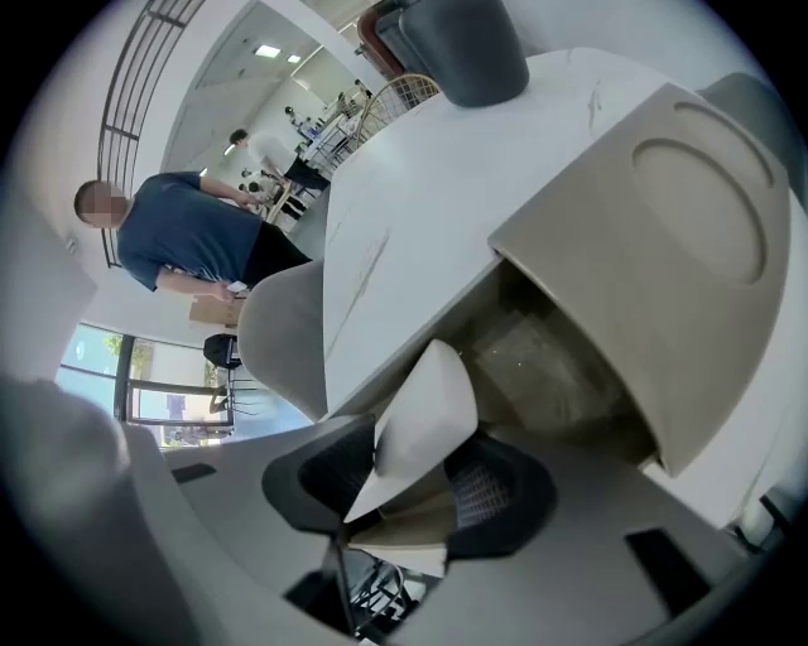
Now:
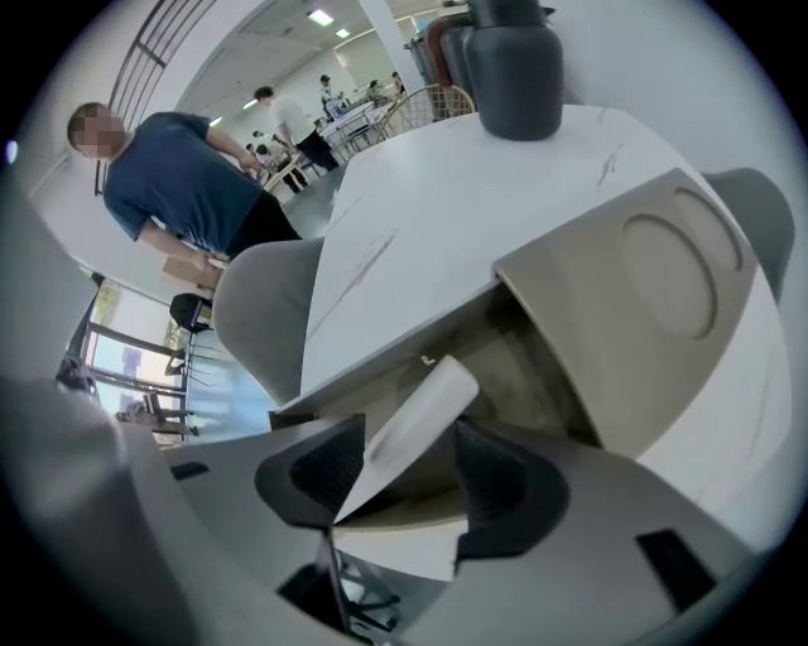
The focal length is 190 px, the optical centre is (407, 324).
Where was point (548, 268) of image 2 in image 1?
[554, 227]
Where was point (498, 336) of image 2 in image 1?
[517, 320]
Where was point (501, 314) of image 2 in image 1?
[516, 295]
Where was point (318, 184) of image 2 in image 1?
[316, 206]
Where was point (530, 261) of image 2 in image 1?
[531, 225]
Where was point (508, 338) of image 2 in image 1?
[529, 321]
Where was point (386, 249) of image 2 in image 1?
[384, 251]
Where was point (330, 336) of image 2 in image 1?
[345, 351]
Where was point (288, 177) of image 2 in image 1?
[286, 206]
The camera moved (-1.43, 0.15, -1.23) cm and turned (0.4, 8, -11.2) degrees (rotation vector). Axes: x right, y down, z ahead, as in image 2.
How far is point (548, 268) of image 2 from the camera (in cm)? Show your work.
In image 1: (554, 227)
Lens distortion: too large to triangulate
Depth ~ 7.9 cm
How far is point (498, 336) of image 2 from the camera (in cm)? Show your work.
In image 1: (517, 320)
Lens distortion: too large to triangulate
Depth ~ 13.5 cm
